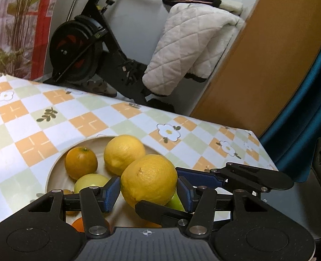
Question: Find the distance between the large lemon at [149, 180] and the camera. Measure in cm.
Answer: About 14.5 centimetres from the camera.

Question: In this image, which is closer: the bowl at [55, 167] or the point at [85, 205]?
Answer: The point at [85, 205] sits closer.

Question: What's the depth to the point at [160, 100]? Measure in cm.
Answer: It's 131.4 centimetres away.

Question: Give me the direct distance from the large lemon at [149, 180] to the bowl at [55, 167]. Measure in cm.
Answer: My estimate is 12.2 centimetres.

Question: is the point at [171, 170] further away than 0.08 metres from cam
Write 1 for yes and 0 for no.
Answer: 1

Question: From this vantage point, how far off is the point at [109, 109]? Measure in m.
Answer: Close to 0.354 metres.

